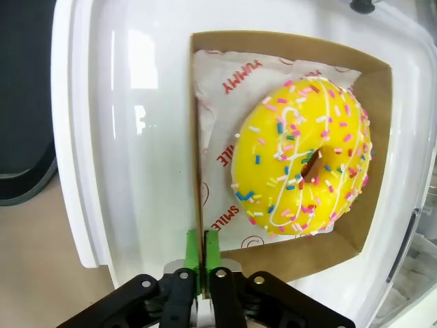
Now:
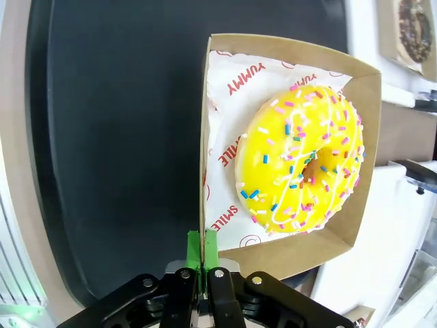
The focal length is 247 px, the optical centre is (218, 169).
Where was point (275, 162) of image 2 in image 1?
moved
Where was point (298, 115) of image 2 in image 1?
moved
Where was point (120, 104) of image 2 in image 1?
out of view
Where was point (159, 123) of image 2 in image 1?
out of view
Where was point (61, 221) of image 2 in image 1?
out of view
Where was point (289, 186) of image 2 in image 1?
moved
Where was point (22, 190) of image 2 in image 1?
out of view
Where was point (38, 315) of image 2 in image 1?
out of view
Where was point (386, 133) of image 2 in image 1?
out of view
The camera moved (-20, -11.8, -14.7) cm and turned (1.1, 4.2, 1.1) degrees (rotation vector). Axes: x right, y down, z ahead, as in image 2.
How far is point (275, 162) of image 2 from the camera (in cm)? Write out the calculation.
In image 1: it moved, so can't triangulate
Depth ≈ 11.3 cm
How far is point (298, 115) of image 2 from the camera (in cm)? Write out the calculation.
In image 1: it moved, so can't triangulate
Depth ≈ 10.9 cm
